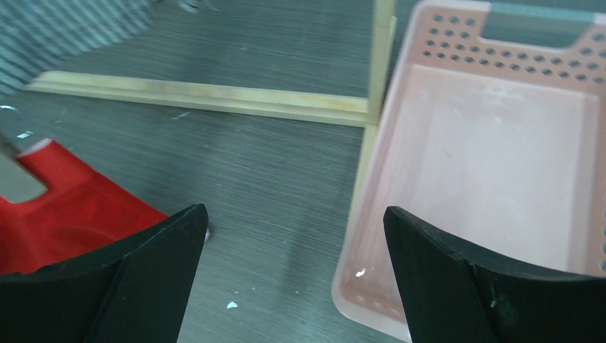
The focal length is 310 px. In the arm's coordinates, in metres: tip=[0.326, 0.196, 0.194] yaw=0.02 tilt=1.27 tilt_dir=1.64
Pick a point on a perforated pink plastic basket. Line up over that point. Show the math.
Perforated pink plastic basket: pixel (489, 157)
Spot straight below the gripper: (326, 260)
Gap right in the image ≈ 0.172 m
Gap up in the image ≈ 0.097 m
Image right, in the arm's axes = (cos(yaw), sin(yaw)) = (cos(0.02), sin(0.02)) = (1.000, 0.020)
Image up, in the arm's axes = (-sin(yaw), cos(yaw)) = (-0.020, 1.000)
Move = gap right * image right + gap up * image up = 0.172 * (1.000, 0.020) + 0.097 * (-0.020, 1.000) = (0.170, 0.100) m
Goal = tip + move = (0.326, 0.196) + (0.170, 0.100) = (0.496, 0.296) m
Distance to move = sqrt(0.170^2 + 0.100^2) = 0.197 m
Lined up before moving (within 0.02 m)? 0.197 >= 0.02, so no
